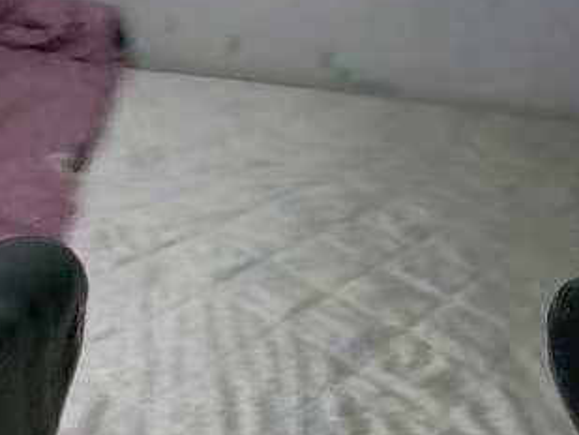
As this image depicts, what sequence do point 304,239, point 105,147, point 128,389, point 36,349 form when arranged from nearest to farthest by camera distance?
point 36,349
point 128,389
point 304,239
point 105,147

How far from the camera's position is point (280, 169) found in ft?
3.618

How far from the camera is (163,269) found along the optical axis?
2.716 ft

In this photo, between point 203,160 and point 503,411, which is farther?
point 203,160

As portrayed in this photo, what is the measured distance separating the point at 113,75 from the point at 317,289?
0.610 m

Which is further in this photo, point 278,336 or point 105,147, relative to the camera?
point 105,147

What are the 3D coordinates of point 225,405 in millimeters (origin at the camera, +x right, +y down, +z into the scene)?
(-56, 165, 655)

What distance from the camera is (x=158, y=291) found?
2.583 feet

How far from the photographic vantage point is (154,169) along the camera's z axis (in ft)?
3.394

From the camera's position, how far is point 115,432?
23.98 inches

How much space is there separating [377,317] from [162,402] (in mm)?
267

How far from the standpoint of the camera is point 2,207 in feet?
2.749

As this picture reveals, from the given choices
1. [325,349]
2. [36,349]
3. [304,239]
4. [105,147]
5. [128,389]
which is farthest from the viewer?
[105,147]

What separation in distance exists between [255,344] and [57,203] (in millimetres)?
307

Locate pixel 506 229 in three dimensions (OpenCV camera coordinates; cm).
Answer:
(30.2, 1.8, 105.3)

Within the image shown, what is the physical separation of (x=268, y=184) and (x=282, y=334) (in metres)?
0.338

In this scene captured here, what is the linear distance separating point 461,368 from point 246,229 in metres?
0.318

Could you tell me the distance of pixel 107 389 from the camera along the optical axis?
651 millimetres

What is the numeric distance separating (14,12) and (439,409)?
96.4 centimetres

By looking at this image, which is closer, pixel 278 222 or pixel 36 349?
pixel 36 349

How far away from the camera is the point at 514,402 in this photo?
72.3cm

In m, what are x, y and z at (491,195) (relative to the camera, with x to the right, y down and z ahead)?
(0.307, -0.032, 1.152)

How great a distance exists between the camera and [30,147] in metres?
0.962
